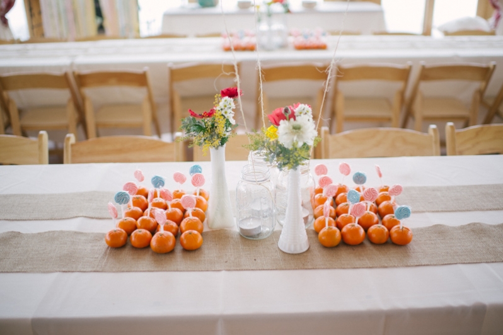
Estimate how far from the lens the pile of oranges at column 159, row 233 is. Around 1.45 m.
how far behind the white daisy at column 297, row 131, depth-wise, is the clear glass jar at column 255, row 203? Just about 0.25 m.
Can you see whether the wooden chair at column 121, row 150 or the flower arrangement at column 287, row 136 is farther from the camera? The wooden chair lies farther out.
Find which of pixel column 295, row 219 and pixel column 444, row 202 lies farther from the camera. My answer is pixel column 444, row 202.
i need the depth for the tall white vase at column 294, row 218 I'd say 1.42 m.
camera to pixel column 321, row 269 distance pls Somewhere near 1.39 m.
